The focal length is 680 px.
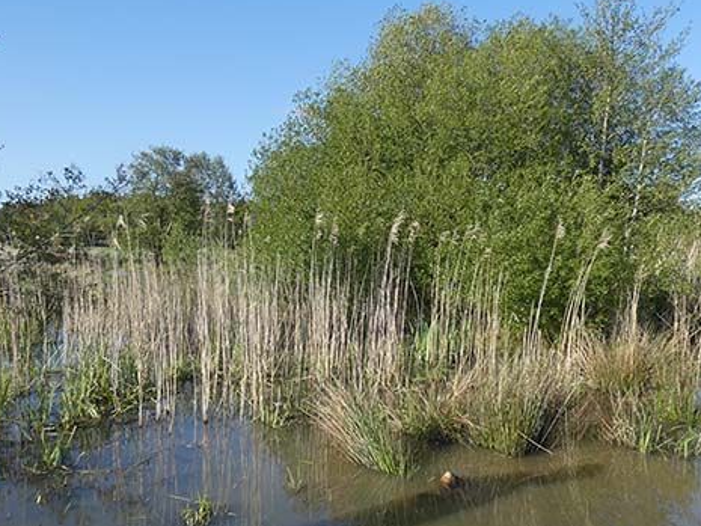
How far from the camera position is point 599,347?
8288 mm

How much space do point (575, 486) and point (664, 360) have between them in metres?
3.59

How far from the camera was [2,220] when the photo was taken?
25.2 feet

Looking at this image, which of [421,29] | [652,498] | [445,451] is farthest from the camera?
[421,29]

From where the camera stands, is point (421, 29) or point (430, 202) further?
point (421, 29)

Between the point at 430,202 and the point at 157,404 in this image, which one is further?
the point at 430,202

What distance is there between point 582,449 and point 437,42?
53.8 feet

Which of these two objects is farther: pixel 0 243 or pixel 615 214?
pixel 615 214

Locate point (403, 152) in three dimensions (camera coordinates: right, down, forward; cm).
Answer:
(104, -209, 1334)

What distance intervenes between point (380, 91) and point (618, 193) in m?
5.40

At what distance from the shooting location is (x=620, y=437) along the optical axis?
648cm

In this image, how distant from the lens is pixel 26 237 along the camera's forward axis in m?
7.78

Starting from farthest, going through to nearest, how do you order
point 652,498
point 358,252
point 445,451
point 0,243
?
point 358,252, point 0,243, point 445,451, point 652,498

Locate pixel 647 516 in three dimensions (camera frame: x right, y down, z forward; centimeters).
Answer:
(229, 195, 493)

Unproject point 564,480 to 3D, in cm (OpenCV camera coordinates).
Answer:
(187, 189, 565)

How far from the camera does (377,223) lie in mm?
11027

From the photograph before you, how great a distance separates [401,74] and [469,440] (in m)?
10.5

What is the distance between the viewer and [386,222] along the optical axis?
36.2ft

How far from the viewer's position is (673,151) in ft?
49.7

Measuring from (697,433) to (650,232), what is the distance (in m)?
5.47

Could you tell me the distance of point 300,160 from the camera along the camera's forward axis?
45.5 ft

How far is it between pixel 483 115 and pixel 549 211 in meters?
3.76

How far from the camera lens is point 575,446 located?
21.2 ft
